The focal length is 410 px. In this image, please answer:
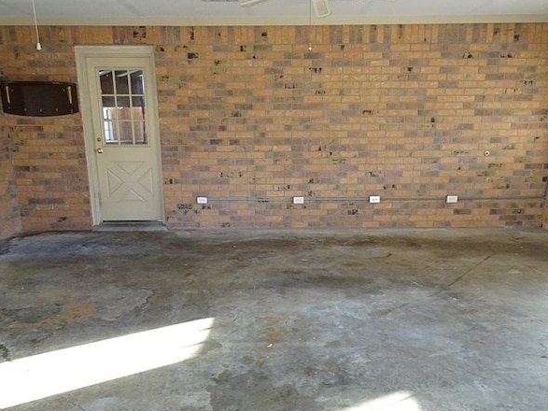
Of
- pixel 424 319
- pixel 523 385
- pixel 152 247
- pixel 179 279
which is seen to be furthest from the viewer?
pixel 152 247

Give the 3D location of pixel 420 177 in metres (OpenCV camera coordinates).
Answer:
(1.92, -0.37, 5.39)

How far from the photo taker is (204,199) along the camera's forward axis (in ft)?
18.1

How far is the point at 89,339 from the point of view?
2.85 metres

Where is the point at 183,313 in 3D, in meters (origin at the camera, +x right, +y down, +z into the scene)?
(-0.70, 0.83, 3.22)

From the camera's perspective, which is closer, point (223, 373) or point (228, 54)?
point (223, 373)

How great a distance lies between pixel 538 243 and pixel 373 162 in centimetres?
215

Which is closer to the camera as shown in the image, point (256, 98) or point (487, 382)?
point (487, 382)

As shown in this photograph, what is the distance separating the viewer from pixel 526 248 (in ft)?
15.2

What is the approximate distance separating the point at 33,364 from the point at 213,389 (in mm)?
1163

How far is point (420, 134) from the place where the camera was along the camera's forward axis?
5.28 meters

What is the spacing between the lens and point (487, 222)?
18.0 feet

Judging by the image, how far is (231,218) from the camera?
5.56m

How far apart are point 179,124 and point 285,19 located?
185 cm

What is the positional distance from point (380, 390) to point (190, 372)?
110cm

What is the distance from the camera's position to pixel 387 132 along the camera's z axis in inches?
209

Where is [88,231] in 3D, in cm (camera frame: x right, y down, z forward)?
(-246, 34, 555)

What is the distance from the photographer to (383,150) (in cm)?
534

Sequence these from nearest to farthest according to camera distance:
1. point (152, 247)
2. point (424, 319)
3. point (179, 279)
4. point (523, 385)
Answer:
point (523, 385), point (424, 319), point (179, 279), point (152, 247)

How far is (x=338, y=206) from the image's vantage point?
18.0ft

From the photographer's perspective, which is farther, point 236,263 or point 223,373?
point 236,263

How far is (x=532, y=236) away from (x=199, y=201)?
4.24 meters

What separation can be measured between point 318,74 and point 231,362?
12.5 feet
